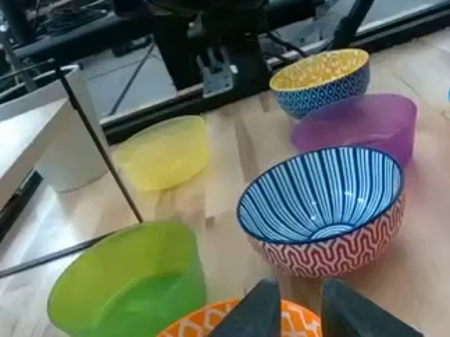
Suppose a robot drags the blue-white bowl @ <321, 205> a little to the right. Relative to the image, is that away from the centre or toward the centre? away from the centre
If the image is split into two equal columns numbered 0 and 1 from the left, which holds the green bowl @ <131, 286>, column 0 or column 1? column 0
